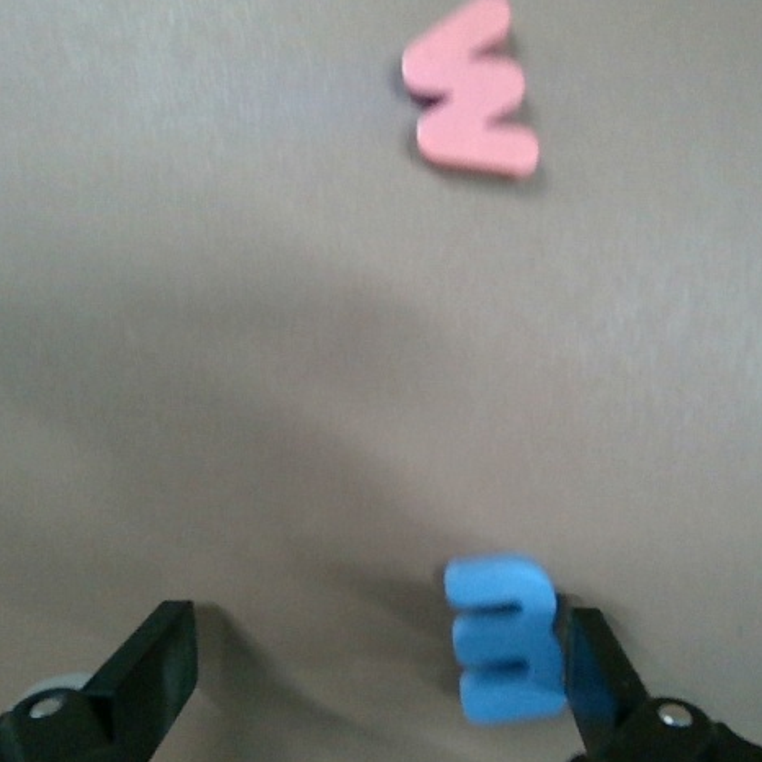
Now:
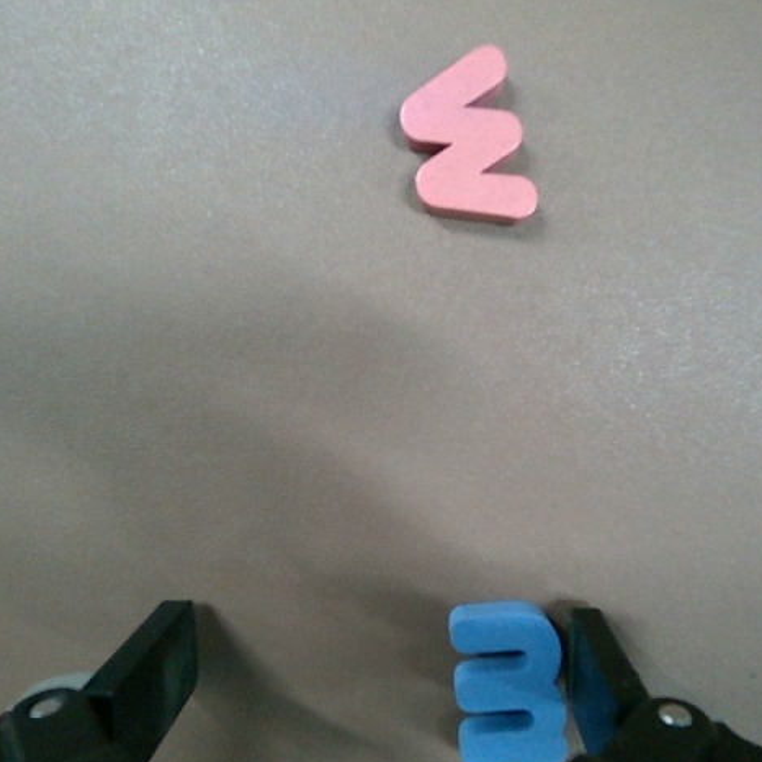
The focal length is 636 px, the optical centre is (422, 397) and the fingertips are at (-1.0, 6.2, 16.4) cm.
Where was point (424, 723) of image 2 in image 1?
[421, 706]
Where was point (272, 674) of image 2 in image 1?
[271, 659]
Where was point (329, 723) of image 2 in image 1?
[328, 708]
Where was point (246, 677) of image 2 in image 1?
[245, 662]
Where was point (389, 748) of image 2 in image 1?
[388, 732]
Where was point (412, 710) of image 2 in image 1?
[410, 694]
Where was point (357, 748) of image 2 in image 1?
[355, 732]
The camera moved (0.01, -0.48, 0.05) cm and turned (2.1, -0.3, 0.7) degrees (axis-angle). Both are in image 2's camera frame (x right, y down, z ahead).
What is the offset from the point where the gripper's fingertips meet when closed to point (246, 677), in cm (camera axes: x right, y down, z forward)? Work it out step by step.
Same point in image 1: (245, 662)
Lens distortion: too large to triangulate
Estimated depth ≈ 14.4 cm
Right of the camera = (x - centre x) * depth / focal length = (246 - 422) * 14.4 / 636 = -4.0 cm
Down from the camera = (y - centre y) * depth / focal length = (677 - 397) * 14.4 / 636 = 6.3 cm
Offset = (right, down, depth) - fingertips = (-4.0, 6.3, 14.4) - (-1.0, 6.2, 16.4) = (-3.0, 0.1, -2.0) cm
Would the fingertips close on that exact spot? maybe
